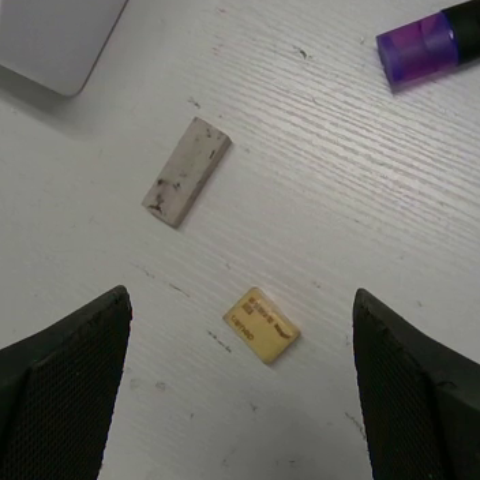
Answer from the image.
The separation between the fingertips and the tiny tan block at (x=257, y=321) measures 0.114m.
